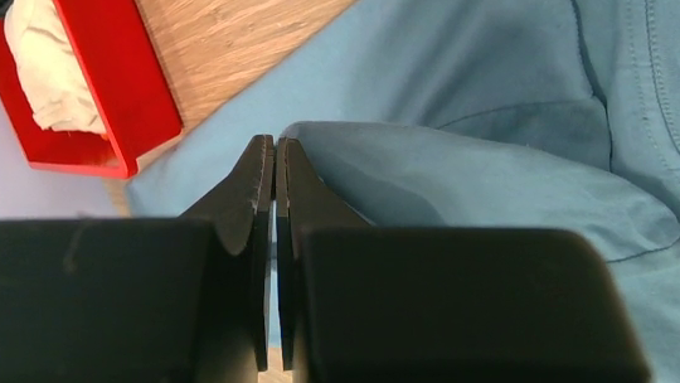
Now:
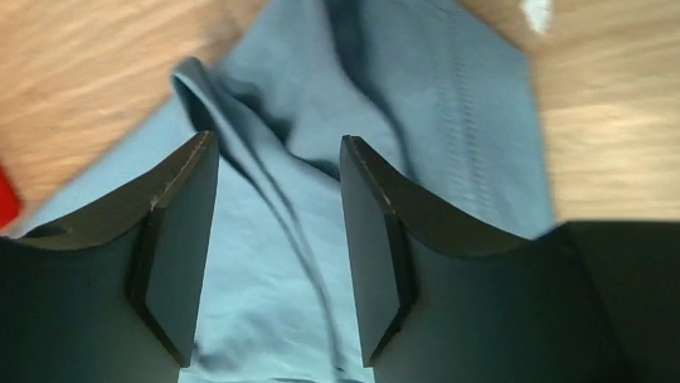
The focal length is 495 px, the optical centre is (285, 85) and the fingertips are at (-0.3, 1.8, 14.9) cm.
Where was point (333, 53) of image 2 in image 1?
out of view
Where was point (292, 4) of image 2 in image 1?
out of view
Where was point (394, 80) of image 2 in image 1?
out of view
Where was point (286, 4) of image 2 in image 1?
out of view
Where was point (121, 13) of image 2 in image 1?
out of view
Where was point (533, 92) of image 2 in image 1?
out of view
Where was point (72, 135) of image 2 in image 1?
[244, 51]
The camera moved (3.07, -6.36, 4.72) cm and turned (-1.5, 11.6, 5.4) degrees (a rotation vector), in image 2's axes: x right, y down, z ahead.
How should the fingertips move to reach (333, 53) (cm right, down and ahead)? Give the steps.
Match in image 1: out of view, so can't triangulate
Estimated depth ≈ 17.0 cm
Right of the camera = (x - centre x) × depth / focal length = (333 - 285) × 17.0 / 495 = 1.6 cm
Down from the camera = (y - centre y) × depth / focal length = (53 - 85) × 17.0 / 495 = -1.1 cm
From the fingertips = (right, down, depth) - fingertips = (1.6, -1.1, 17.0) - (-0.3, 1.8, 14.9) = (1.9, -2.9, 2.1) cm
Is that point where the fingertips would close? no
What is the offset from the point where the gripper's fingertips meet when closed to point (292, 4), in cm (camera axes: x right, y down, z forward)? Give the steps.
Match in image 1: out of view, so can't triangulate
Estimated depth ≈ 17.5 cm
Right of the camera = (x - centre x) × depth / focal length = (292 - 285) × 17.5 / 495 = 0.2 cm
Down from the camera = (y - centre y) × depth / focal length = (4 - 85) × 17.5 / 495 = -2.9 cm
From the fingertips = (right, down, depth) - fingertips = (0.2, -2.9, 17.5) - (-0.3, 1.8, 14.9) = (0.5, -4.7, 2.6) cm
Is that point where the fingertips would close? no
